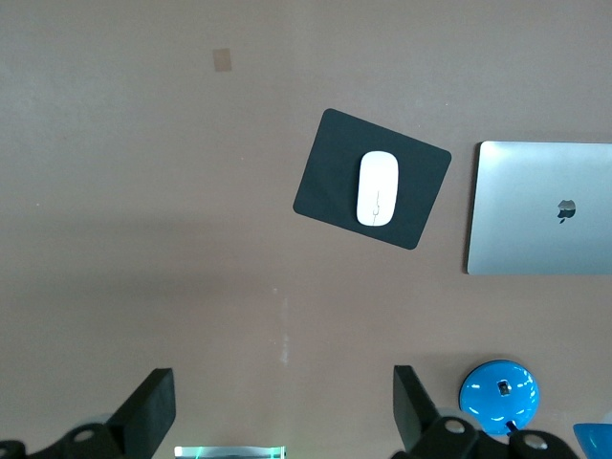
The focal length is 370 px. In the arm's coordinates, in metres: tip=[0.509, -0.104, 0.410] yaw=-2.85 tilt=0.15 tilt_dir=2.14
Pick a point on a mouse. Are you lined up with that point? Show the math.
Mouse: at (377, 188)
Going straight down, the gripper lands at: (290, 211)
Error right in the image ≈ 0.131 m
Error up in the image ≈ 0.033 m
Image right, in the arm's axes = (cos(yaw), sin(yaw)) = (cos(-2.85), sin(-2.85)) = (-0.958, -0.287)
Image up, in the arm's axes = (-sin(yaw), cos(yaw)) = (0.287, -0.958)
Move = error right · image right + error up · image up = 0.131 · (-0.958, -0.287) + 0.033 · (0.287, -0.958) = (-0.116, -0.069) m
New position = tip + move = (0.509, -0.104) + (-0.116, -0.069) = (0.393, -0.173) m
Length of the move = √((-0.116)² + (-0.069)²) = 0.135 m
Lined up (within 0.02 m)? 0.135 ≥ 0.02, so no
